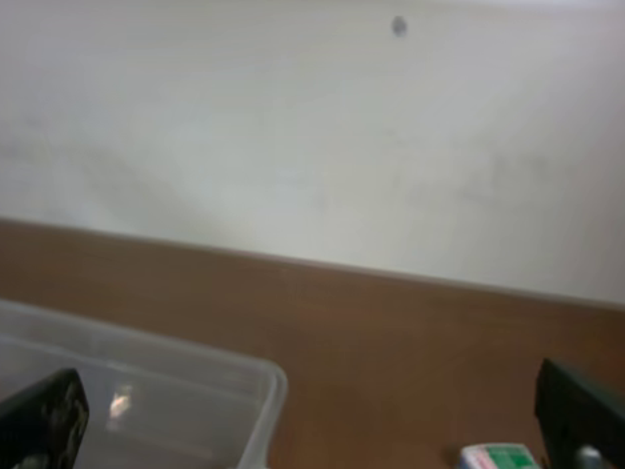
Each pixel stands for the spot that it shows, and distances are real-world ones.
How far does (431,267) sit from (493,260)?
8.8 cm

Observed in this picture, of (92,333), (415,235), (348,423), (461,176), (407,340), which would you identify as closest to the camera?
(92,333)

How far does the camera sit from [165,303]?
534 mm

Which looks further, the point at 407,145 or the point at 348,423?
the point at 407,145

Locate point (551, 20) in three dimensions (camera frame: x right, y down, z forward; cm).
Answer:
(28.3, -25.4, 52.1)

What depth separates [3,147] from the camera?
2.222 feet

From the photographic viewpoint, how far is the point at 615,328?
58.6cm

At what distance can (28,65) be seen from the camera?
0.62m

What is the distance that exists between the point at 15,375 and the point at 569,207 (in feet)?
2.19

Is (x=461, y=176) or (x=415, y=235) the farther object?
(x=415, y=235)

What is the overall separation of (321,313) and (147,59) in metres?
0.43

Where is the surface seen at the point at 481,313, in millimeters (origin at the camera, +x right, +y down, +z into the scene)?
(226, 106, 587)

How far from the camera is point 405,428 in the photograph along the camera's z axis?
38.7 cm

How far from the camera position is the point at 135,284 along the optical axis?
568 mm

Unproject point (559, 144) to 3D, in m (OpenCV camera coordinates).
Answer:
(0.319, -0.117, 0.571)

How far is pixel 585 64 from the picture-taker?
1.752ft

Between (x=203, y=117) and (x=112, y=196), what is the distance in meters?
0.21

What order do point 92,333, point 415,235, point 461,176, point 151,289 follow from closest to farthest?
point 92,333
point 151,289
point 461,176
point 415,235

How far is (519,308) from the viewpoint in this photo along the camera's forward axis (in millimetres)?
609

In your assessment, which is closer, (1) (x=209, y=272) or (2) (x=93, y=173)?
(1) (x=209, y=272)

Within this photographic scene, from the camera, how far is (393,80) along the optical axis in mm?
566

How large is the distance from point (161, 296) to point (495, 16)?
0.54m

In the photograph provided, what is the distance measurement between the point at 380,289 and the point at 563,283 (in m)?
0.27
